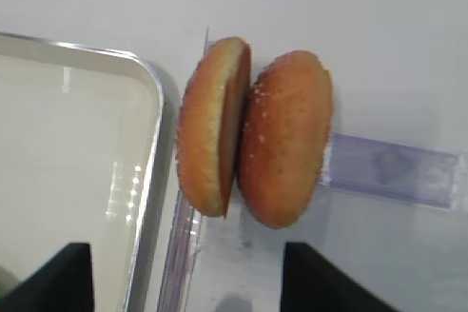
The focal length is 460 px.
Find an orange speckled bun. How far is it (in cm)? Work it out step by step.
Position in the image: (290, 108)
Opposite edges: (270, 227), (299, 50)
Size in pixels = √((299 - 270)² + (227 - 50)²) = 179 px
Actual size ≈ 8.6 cm
Distance = focal length · actual size / size in pixels = 460 · 8.6 / 179 = 22.1 cm
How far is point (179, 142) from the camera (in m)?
0.217
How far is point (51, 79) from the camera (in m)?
0.313
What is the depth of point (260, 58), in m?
0.300
